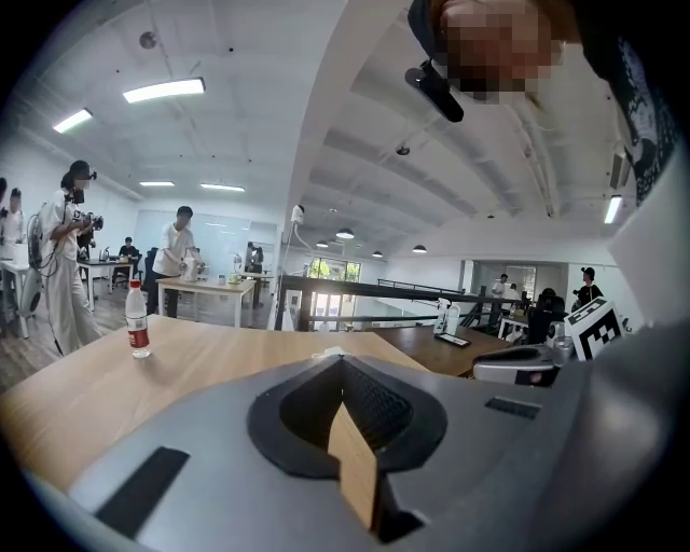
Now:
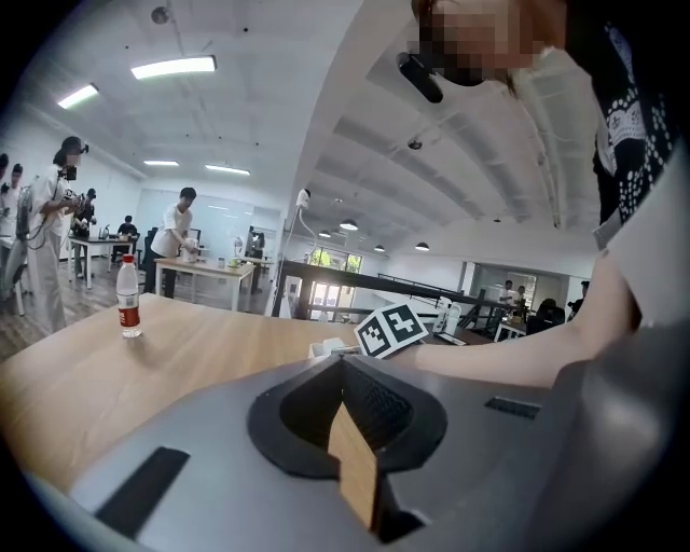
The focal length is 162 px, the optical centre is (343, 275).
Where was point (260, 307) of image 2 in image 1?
[262, 322]
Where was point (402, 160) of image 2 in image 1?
[392, 166]
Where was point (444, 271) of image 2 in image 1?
[444, 271]
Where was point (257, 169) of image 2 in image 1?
[251, 185]
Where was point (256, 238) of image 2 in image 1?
[254, 253]
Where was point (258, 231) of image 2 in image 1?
[256, 245]
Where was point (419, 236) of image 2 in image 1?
[416, 239]
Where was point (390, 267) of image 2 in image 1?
[389, 272]
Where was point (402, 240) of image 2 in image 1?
[399, 245]
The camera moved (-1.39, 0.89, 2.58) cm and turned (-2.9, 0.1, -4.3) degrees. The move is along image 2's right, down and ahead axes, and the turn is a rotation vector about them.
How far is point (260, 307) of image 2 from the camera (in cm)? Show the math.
Same point in image 1: (262, 322)
Lens distortion: small
Without the rotation = (262, 322) rotated by (2.9, -0.1, 4.3) degrees = (260, 307)
Parallax in x = 260 - 260 = 0 px, too small to triangulate
Depth ≈ 264.7 cm
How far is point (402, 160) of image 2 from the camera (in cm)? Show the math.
Same point in image 1: (392, 166)
Lens distortion: too large to triangulate
Depth ≈ 297.2 cm
